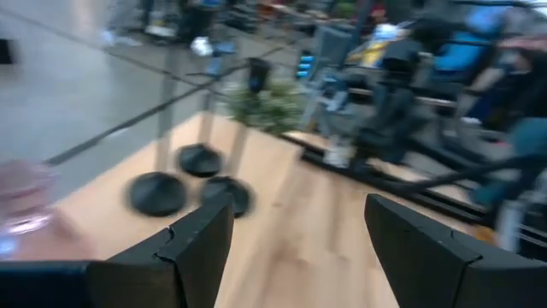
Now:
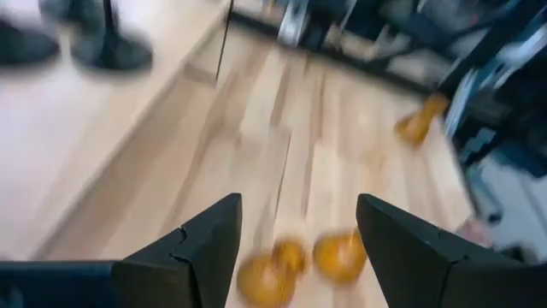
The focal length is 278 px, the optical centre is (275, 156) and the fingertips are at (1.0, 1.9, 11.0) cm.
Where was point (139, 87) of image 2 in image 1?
[245, 228]
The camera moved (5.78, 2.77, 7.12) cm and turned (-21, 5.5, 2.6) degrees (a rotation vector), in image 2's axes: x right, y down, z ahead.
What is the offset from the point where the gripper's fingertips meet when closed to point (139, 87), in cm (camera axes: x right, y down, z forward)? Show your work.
Match in image 1: (245, 228)
Lens distortion: small
With the camera's turn undone = (245, 228) rotated by (21, -5.5, -2.6) degrees = (220, 127)
Disparity in x = 220 - 139 = 81 px
Pixels from centre = 220 - 275 = -55 px
Depth = (focal length × move right - pixels from centre × move ahead) / disparity = (278 × 5.78 - (-55) × 7.12) / 81 = (1606.84 - (-391.6)) / 81 = 1998.44 / 81 = 24.7 cm
Right of the camera = (x - centre x) × depth / focal length = (139 - 275) × 24.7 / 278 = -12.1 cm
Down from the camera = (y - centre y) × depth / focal length = (87 - 156) × 24.7 / 278 = -6.1 cm
Offset = (right, down, depth) - fingertips = (-12.1, -6.1, 24.7) - (1.0, 1.9, 11.0) = (-13.1, -8.0, 13.7) cm
Would closing now pinch that exact spot? no
